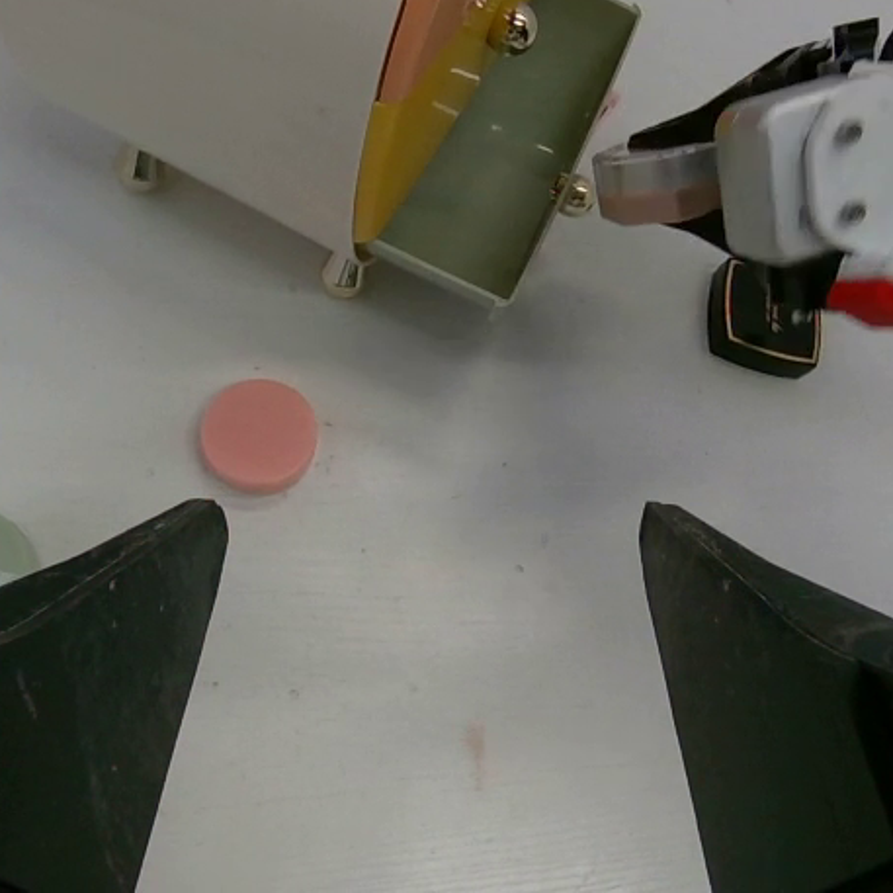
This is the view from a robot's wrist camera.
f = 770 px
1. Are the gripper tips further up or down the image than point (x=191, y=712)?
Up
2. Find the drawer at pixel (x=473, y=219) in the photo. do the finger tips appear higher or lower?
Lower
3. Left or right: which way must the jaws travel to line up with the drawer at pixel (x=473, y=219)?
Right
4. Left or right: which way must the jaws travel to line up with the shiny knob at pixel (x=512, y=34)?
Right
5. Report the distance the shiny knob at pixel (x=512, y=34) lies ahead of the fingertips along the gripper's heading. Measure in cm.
About 26.1 centimeters
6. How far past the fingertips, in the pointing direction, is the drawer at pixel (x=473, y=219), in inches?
About 8.9 inches
